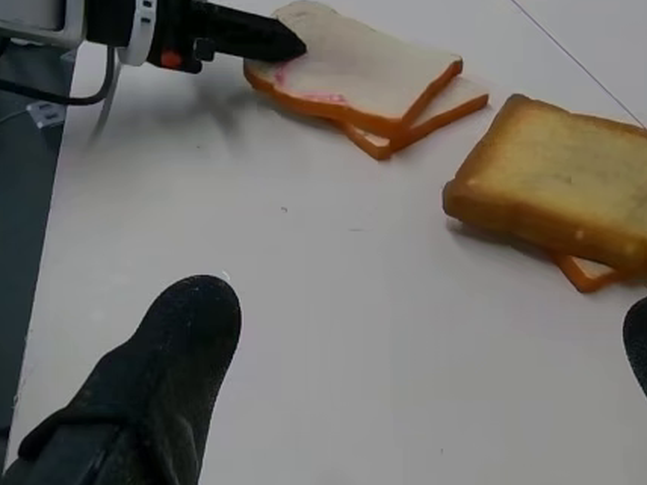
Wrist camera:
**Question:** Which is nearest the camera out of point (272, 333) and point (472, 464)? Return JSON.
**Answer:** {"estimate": "point (472, 464)"}

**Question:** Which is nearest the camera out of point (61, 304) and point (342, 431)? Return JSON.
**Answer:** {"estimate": "point (342, 431)"}

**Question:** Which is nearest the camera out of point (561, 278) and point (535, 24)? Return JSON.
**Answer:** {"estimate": "point (561, 278)"}

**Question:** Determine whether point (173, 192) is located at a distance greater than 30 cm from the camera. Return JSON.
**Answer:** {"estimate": true}

